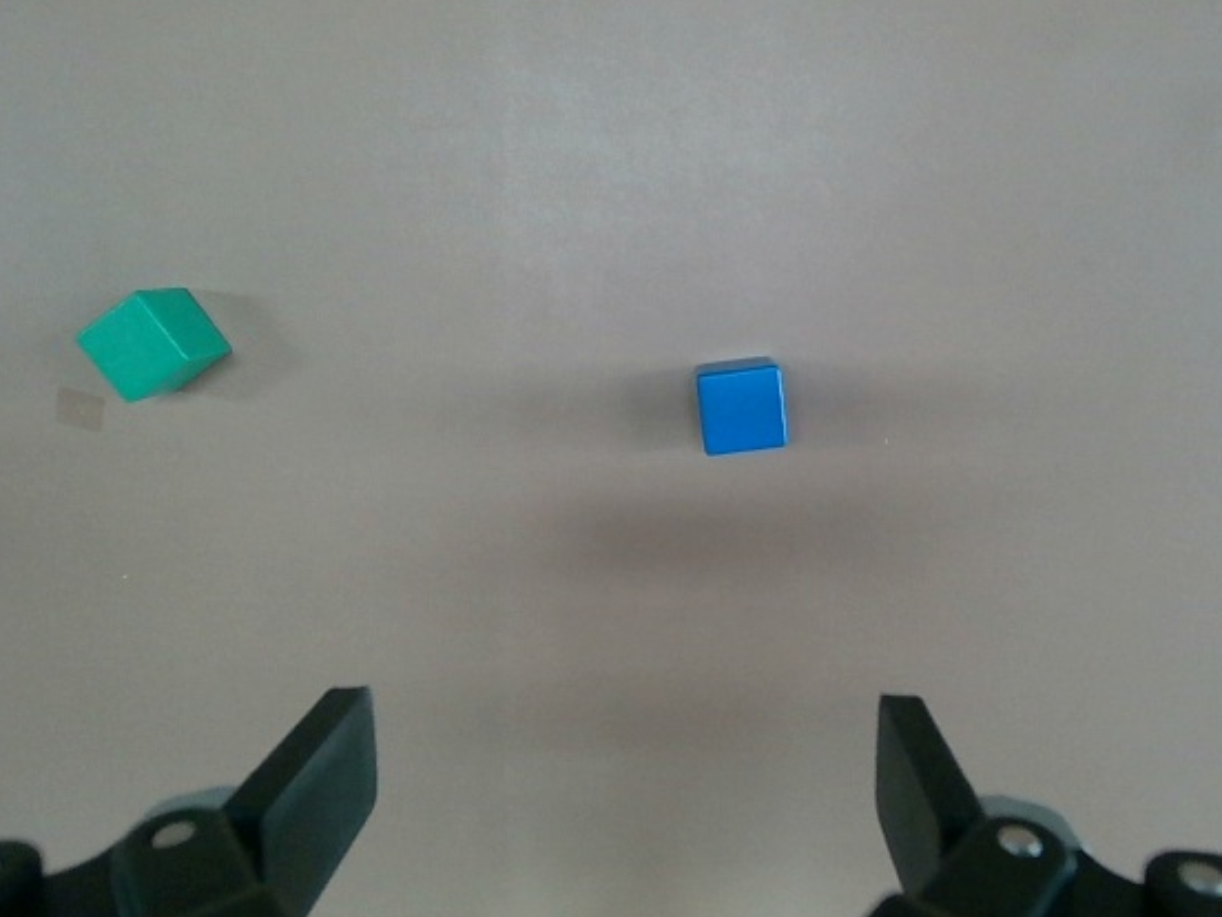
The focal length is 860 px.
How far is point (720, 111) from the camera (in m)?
0.524
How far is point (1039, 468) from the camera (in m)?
0.566
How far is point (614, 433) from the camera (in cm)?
55.9
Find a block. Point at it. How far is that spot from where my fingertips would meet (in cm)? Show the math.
Where the fingertips would meet: pixel (633, 712), depth: about 16.4 cm
Block: pixel (156, 339), depth: about 49.5 cm
Ahead = object depth - fingertip depth = 49.5 - 16.4 = 33.1 cm
Right of the fingertips: about -30.0 cm
Down from the fingertips: about -9.5 cm
Total distance = sqrt(ahead^2 + right^2 + down^2) = sqrt(33.1^2 + (-30.0)^2 + (-9.5)^2) = 45.7 cm
